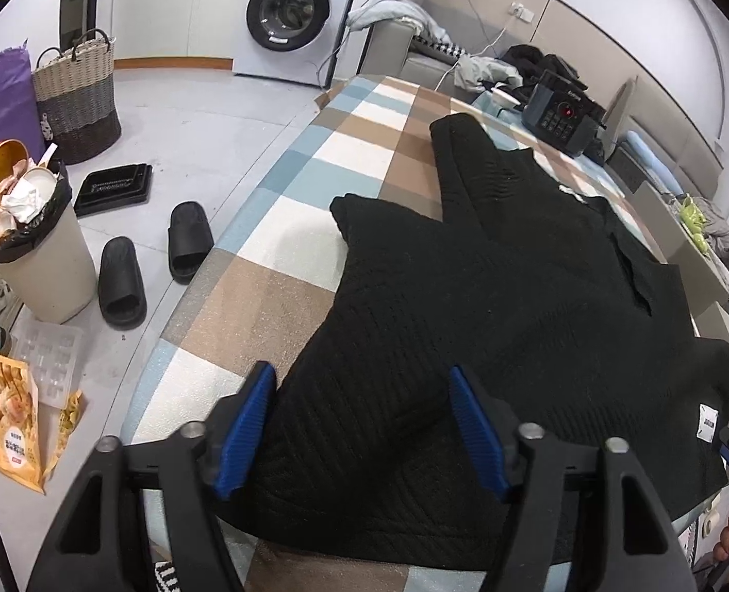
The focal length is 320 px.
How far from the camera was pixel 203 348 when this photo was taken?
0.476 ft

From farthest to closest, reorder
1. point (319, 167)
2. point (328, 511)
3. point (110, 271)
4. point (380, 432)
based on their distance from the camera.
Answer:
point (110, 271) → point (319, 167) → point (380, 432) → point (328, 511)

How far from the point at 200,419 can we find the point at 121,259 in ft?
2.508

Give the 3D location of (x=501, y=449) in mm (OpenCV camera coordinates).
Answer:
(34, 39, 68)

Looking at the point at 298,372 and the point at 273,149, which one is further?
the point at 273,149

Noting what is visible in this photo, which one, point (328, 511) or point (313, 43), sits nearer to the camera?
point (328, 511)

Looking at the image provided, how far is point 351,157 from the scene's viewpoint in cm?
28.5

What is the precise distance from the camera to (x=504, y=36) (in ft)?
5.278

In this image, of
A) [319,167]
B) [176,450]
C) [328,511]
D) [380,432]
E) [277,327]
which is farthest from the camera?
[319,167]

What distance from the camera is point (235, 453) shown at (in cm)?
7.2

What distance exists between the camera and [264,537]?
8.8 cm

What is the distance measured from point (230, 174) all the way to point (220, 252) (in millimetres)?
982

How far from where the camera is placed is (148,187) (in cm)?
83.2

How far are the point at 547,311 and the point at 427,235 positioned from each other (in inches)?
3.88

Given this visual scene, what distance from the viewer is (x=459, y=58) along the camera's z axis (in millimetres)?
1244

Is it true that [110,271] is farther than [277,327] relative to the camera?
Yes

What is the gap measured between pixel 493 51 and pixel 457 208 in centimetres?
222.9

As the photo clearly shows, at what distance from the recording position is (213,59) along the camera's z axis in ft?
5.035

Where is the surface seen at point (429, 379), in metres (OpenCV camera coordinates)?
(0.029, 0.037, 0.135)

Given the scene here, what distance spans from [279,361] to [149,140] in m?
1.401

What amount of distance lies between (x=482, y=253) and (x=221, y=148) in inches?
47.91

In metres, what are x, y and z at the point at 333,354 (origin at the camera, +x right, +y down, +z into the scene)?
(-0.013, 0.024, 0.132)

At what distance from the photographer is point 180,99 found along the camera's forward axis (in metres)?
1.264
